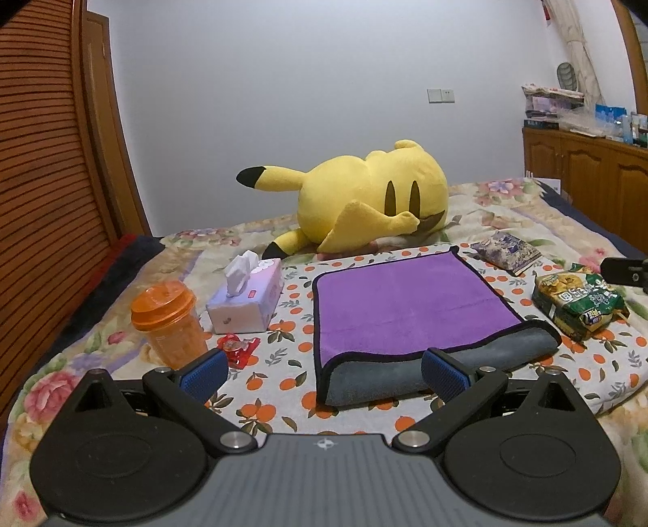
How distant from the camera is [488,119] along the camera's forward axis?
1542mm

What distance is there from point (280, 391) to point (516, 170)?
6.951ft

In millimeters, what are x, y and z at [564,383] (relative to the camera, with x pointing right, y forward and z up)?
(79, 73, -34)

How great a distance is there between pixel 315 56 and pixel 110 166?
1.39m

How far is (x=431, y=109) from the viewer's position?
1540 millimetres

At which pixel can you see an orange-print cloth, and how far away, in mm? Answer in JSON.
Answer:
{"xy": [283, 365], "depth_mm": 389}

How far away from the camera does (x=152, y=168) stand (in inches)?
65.19

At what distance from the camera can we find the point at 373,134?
162.3 centimetres

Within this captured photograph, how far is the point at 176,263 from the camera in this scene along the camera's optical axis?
0.79 m

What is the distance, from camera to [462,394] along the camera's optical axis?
0.08 metres

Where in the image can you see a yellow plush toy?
[364, 198]

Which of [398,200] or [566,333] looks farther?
[398,200]

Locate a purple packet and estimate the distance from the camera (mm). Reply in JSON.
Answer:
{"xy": [506, 247], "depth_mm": 520}

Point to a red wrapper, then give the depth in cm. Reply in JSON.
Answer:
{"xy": [239, 348], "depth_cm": 41.2}

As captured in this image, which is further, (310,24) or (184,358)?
(310,24)

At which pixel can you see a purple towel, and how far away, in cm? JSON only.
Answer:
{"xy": [401, 308], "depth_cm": 45.7}

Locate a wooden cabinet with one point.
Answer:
[587, 182]

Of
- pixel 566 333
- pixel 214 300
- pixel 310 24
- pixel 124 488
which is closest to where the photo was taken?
pixel 124 488

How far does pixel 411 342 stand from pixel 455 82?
71.71 inches

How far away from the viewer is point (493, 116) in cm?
153.0

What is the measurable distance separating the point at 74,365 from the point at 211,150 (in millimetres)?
1589

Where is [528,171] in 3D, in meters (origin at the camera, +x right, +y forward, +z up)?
(1.325, 1.563, 0.722)

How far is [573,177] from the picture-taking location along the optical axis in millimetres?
1194
